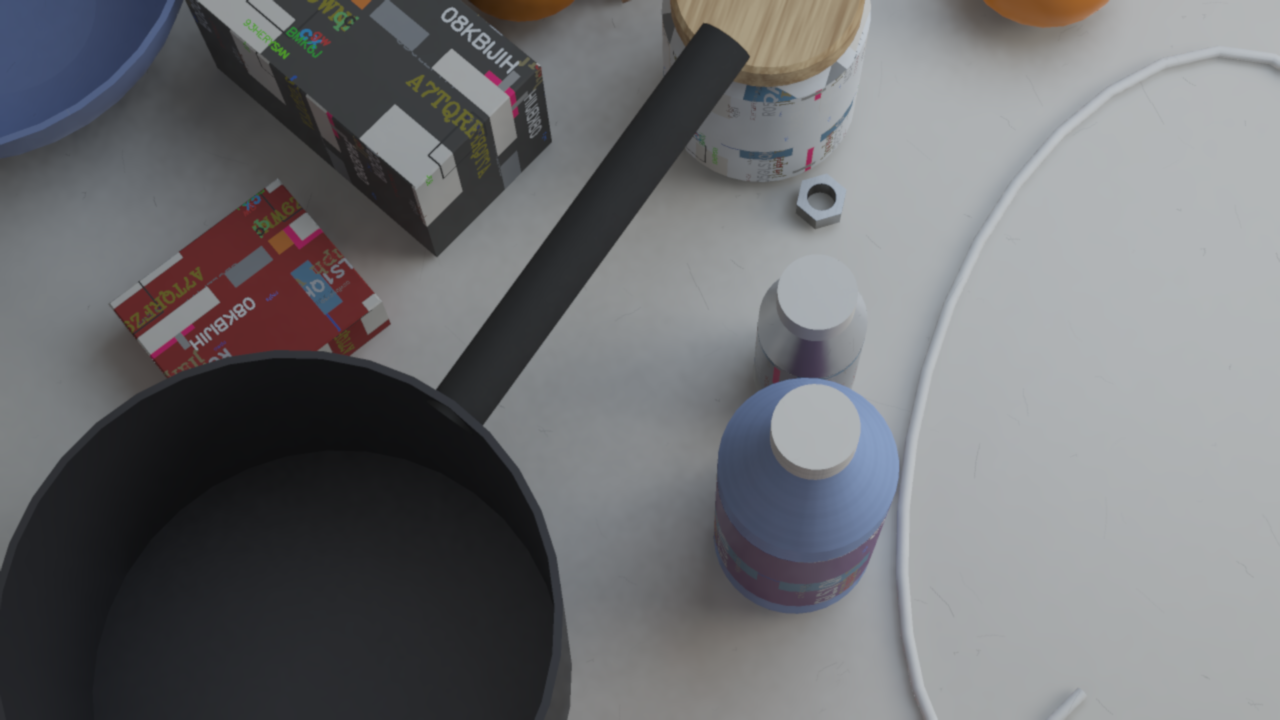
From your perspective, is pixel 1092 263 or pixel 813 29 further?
pixel 1092 263

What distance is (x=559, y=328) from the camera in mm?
867

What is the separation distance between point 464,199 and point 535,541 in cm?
16.2

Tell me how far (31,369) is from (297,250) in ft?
0.414

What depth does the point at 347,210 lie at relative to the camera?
886mm

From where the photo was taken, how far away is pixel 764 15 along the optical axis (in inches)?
31.33

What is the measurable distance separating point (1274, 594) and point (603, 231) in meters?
0.313

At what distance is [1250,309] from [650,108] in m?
0.286

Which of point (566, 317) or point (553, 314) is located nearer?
point (553, 314)

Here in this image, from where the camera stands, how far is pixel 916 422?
33.26 inches

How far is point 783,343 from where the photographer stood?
0.783 meters

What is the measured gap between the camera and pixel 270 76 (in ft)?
2.763

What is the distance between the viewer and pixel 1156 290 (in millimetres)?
866

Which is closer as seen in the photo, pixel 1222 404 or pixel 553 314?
pixel 553 314

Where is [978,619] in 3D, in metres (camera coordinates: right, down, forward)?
(0.136, 0.104, 0.824)

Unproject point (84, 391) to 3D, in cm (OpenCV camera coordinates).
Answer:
(-23.3, 1.3, 86.2)

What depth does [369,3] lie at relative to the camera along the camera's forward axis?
0.834 meters
